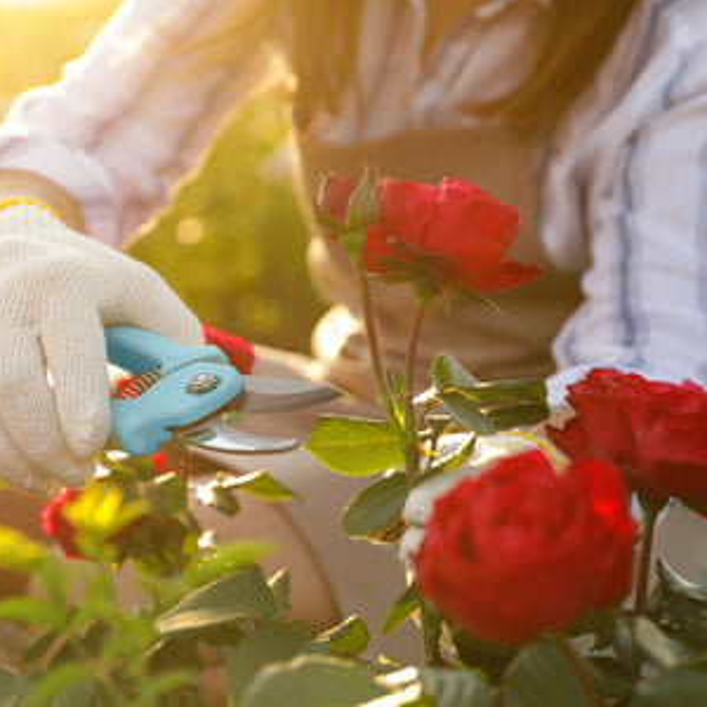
[request] Now determine: the red rose at [529, 547] or the white gardening glove at [31, 352], which is farther from the camera?
[reply] The white gardening glove
[request] Is the pruning shears at [189, 397] nearer the camera than point [319, 587] is? Return a boolean.
[reply] True
[request] Which is the more distant of the thorny stem at [375, 347] and point [644, 335]?
[reply] Point [644, 335]
[request] Work out how far point [57, 293] is from the camera's viewpoint.
[reply] Approximately 81.3 centimeters
[request] Give the depth of point [672, 27] relative to the camera.
[reply] Approximately 107.9 centimeters
